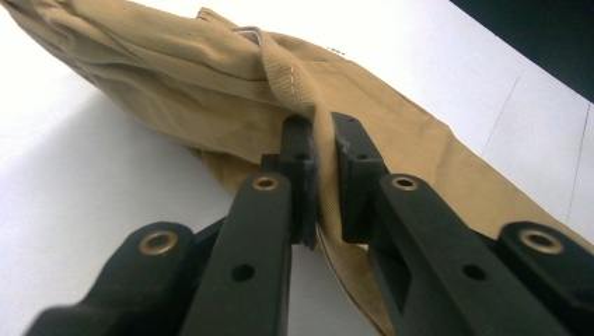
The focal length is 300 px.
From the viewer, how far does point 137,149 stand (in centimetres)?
18.0

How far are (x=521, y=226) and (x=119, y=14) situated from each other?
0.455 ft

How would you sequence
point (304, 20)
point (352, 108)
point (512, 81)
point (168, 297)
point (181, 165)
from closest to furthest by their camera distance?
point (168, 297) → point (181, 165) → point (352, 108) → point (304, 20) → point (512, 81)

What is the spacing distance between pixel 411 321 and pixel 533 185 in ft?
0.94

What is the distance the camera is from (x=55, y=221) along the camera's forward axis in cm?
15.0

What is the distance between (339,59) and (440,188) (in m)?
0.14

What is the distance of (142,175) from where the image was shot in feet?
0.57

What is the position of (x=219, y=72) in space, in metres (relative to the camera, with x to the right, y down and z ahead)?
(-0.029, -0.036, 0.115)

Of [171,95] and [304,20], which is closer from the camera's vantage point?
[171,95]

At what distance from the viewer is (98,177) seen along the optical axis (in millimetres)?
166

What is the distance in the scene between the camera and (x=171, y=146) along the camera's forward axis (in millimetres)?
186

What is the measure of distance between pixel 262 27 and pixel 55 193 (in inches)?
7.89

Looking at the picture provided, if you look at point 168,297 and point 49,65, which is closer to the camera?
point 168,297

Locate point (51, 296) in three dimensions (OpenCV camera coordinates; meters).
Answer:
(-0.110, 0.058, 0.135)

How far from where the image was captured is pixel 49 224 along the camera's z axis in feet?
0.49

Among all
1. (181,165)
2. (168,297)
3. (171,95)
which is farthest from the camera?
(181,165)

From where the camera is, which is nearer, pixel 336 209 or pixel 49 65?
pixel 336 209

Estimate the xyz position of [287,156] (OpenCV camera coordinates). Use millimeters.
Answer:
(-2, -3, 90)

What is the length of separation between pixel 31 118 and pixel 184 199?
0.10 m

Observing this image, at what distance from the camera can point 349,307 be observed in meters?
0.17

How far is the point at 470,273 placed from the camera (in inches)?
2.15

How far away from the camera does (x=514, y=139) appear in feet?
0.99

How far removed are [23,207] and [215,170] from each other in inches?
3.73
